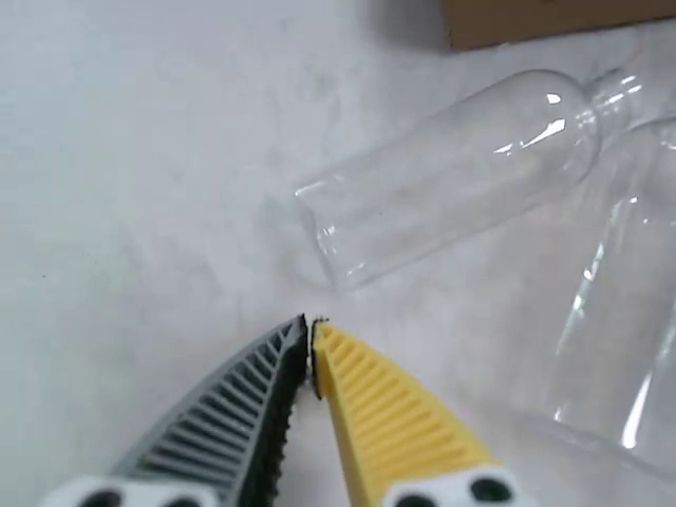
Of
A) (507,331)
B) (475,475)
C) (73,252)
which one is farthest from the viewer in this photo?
(73,252)

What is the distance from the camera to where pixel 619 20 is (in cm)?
17.2

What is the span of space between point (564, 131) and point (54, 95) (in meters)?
0.251

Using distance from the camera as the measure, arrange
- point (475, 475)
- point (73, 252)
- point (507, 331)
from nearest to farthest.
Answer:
point (475, 475), point (507, 331), point (73, 252)

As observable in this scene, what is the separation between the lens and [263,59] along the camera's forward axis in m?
0.222

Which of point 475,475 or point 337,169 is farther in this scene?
point 337,169

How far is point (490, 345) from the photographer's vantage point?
0.496ft

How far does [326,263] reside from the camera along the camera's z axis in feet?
0.581

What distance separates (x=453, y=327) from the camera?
156 mm

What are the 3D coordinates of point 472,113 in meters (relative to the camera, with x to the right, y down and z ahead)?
(0.049, -0.053, 0.177)

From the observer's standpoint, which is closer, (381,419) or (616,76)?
(381,419)

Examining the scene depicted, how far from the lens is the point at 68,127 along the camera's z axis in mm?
243

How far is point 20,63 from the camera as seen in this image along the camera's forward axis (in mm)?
275

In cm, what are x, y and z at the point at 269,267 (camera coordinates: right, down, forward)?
(-2.7, 0.4, 18.3)

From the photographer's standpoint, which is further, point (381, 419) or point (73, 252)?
point (73, 252)

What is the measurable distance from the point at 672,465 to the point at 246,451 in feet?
0.382

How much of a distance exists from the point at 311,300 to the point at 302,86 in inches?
3.84

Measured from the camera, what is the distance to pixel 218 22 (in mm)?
239

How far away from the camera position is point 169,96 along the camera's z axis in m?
0.230

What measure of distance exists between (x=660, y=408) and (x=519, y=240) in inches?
2.46

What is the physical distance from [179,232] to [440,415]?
0.143m

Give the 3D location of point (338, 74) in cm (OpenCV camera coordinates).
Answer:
(-0.1, -7.8, 20.5)

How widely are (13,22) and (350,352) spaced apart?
1.042 feet
